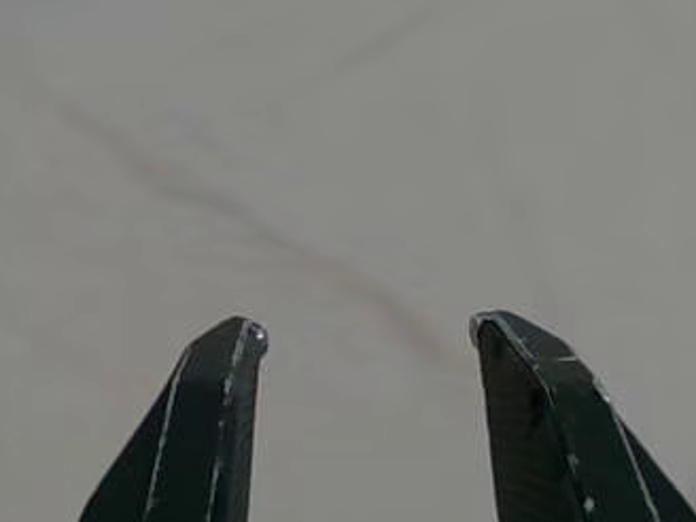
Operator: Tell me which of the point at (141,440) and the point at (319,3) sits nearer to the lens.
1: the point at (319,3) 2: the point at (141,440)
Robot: 2
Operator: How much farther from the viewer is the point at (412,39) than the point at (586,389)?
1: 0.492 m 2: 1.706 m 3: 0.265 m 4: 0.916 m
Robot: 1
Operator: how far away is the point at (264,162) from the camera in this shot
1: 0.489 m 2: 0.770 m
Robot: 1
